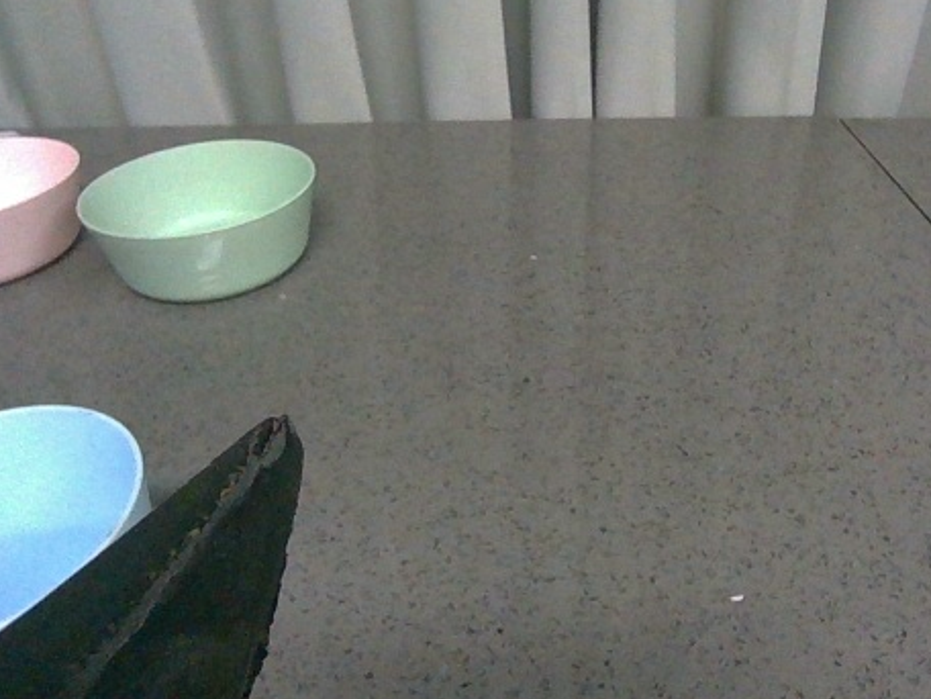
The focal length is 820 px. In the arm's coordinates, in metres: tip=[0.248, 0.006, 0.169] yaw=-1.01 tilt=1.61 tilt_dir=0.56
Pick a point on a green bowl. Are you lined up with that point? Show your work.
Green bowl: at (241, 236)
Where the gripper would land if lowered straight down: below the image
Gap right in the image ≈ -0.156 m
Gap up in the image ≈ 0.269 m
Image right, in the arm's axes = (cos(yaw), sin(yaw)) = (cos(-1.01), sin(-1.01)) = (0.532, -0.847)
Image up, in the arm's axes = (-sin(yaw), cos(yaw)) = (0.847, 0.532)
Move = gap right * image right + gap up * image up = -0.156 * (0.532, -0.847) + 0.269 * (0.847, 0.532) = (0.145, 0.275) m
Target = tip + move = (0.248, 0.006) + (0.145, 0.275) = (0.393, 0.281) m
Distance to move = sqrt(0.145^2 + 0.275^2) = 0.311 m
Lined up (within 0.02 m)? 0.311 >= 0.02, so no
